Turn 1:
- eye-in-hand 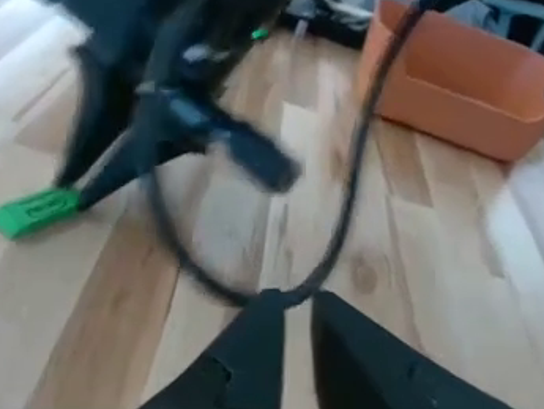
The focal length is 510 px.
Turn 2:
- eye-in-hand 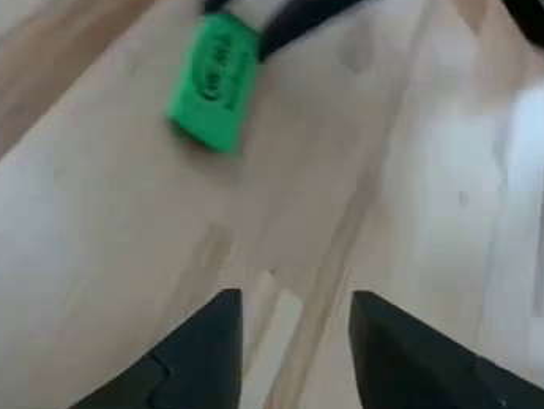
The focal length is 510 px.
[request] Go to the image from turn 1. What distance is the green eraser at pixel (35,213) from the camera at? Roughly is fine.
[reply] 0.26 meters.
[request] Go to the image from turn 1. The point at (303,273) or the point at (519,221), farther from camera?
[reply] The point at (519,221).
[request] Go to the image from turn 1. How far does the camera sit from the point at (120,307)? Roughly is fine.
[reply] 0.24 meters.
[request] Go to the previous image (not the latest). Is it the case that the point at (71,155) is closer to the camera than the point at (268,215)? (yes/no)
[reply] Yes.
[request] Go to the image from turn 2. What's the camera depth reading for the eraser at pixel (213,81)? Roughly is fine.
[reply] 0.15 meters.
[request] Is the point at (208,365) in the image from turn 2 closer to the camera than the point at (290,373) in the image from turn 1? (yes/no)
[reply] Yes.
